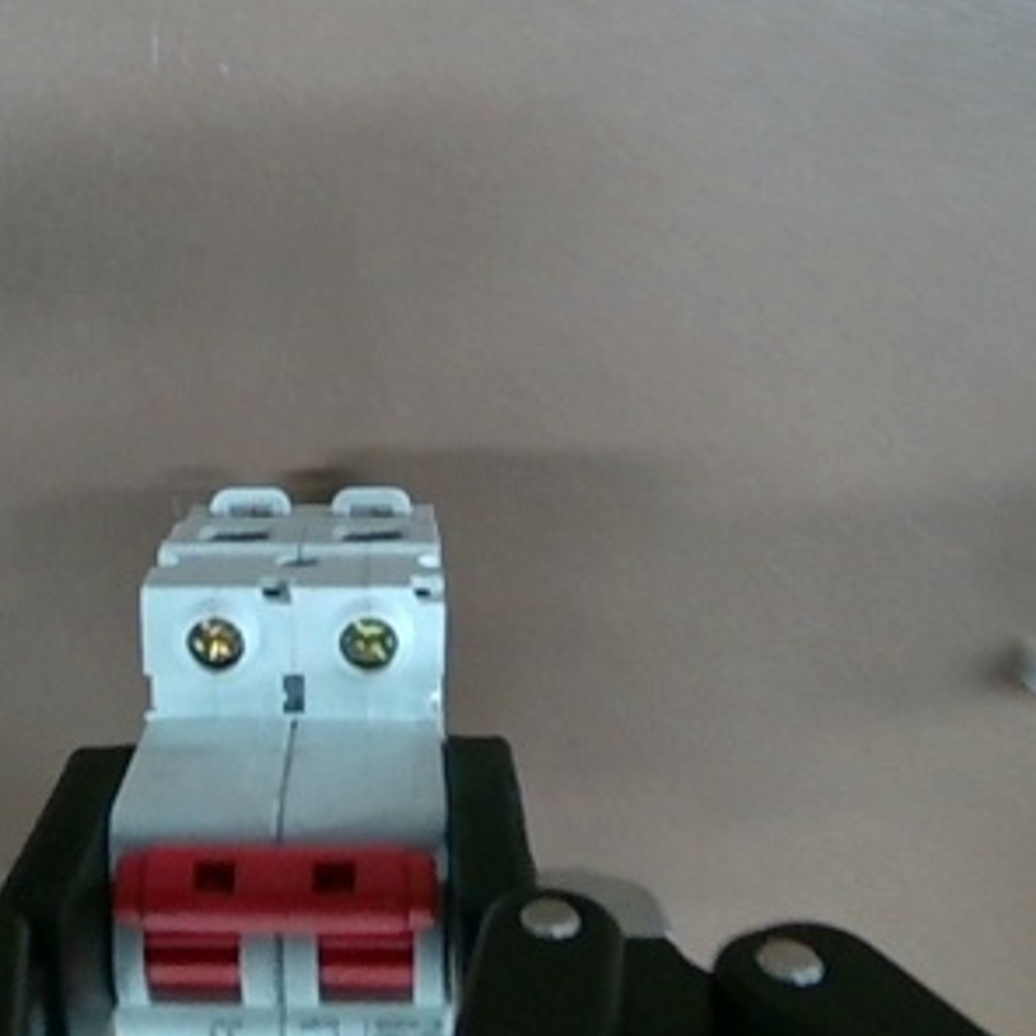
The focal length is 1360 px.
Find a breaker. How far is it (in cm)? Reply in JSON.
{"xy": [285, 971], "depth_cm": 13.6}
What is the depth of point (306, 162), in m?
0.21
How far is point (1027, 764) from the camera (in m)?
0.22
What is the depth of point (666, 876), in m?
0.23
